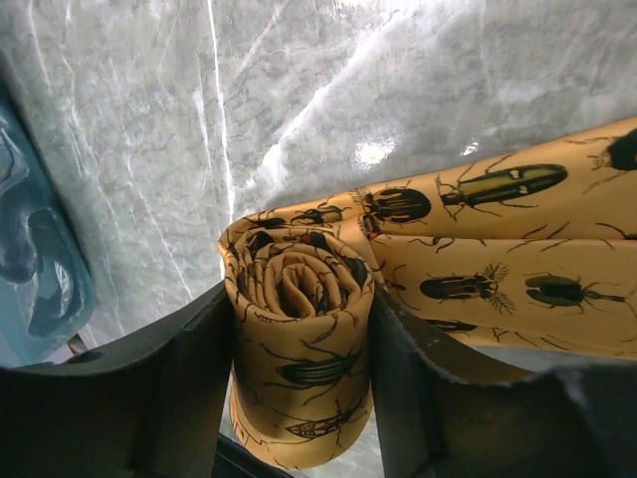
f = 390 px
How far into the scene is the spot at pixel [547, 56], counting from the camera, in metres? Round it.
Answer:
The depth is 0.09 m.
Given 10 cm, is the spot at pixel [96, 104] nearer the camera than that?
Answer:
No.
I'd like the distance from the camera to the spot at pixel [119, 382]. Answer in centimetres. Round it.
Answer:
Estimated at 6 cm.
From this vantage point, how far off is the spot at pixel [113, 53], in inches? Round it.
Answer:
It's 7 in away.
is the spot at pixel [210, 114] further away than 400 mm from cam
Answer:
No.
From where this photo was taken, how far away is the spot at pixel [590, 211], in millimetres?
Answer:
Roughly 99 mm from the viewpoint.
